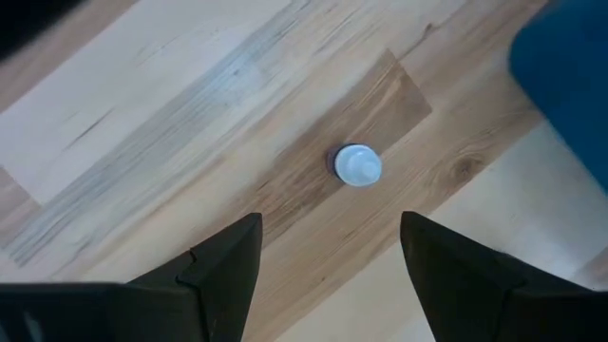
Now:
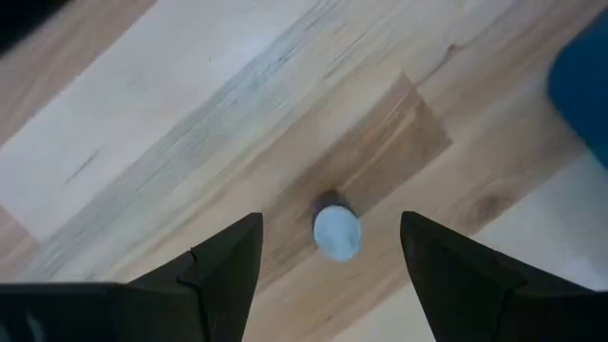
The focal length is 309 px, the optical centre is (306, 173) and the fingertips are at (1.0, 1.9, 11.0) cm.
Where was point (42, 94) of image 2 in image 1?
[43, 66]
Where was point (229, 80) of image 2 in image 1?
[230, 52]
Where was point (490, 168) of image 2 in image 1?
[464, 134]
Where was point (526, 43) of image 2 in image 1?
[490, 25]
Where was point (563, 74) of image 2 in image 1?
[522, 53]
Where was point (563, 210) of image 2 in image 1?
[527, 173]
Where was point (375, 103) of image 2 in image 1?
[364, 74]
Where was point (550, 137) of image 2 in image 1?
[514, 107]
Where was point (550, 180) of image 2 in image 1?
[515, 146]
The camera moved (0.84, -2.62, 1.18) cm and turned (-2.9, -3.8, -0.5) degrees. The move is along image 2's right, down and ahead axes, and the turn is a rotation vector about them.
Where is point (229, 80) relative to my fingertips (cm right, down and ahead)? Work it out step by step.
In image 1: (230, 52)
Lens distortion: small
Corrected for the turn = (230, 52) rotated by (2.9, 3.8, 0.5) degrees = (251, 35)
Shift in y = 35 - 80 = -45 px
Pixels from centre = 35 - 173 = -138 px
Depth = (focal length * move down - pixels from centre * move ahead) / shift = (309 * (-2.62) - (-138) * 1.18) / (-45) = (-809.58 - (-162.84)) / (-45) = -646.74 / (-45) = 14.4 cm
Right of the camera = (x - centre x) * depth / focal length = (229 - 306) * 14.4 / 309 = -3.6 cm
Down from the camera = (y - centre y) * depth / focal length = (80 - 173) * 14.4 / 309 = -4.3 cm
From the fingertips = (right, down, depth) - fingertips = (-3.6, -4.3, 14.4) - (1.0, 1.9, 11.0) = (-4.6, -6.2, 3.4) cm
Between the fingers? no
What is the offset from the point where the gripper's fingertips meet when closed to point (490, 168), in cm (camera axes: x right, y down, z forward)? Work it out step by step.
In image 1: (464, 134)
Lens distortion: small
Corrected for the turn = (464, 134) rotated by (2.9, 3.8, 0.5) degrees = (493, 118)
Shift in y = 118 - 168 = -50 px
Pixels from centre = 118 - 173 = -55 px
Depth = (focal length * move down - pixels from centre * move ahead) / shift = (309 * (-2.62) - (-55) * 1.18) / (-50) = (-809.58 - (-64.9)) / (-50) = -744.68 / (-50) = 14.9 cm
Right of the camera = (x - centre x) * depth / focal length = (490 - 306) * 14.9 / 309 = 8.9 cm
Down from the camera = (y - centre y) * depth / focal length = (168 - 173) * 14.9 / 309 = -0.2 cm
From the fingertips = (right, down, depth) - fingertips = (8.9, -0.2, 14.9) - (1.0, 1.9, 11.0) = (7.9, -2.1, 3.9) cm
Between the fingers? no
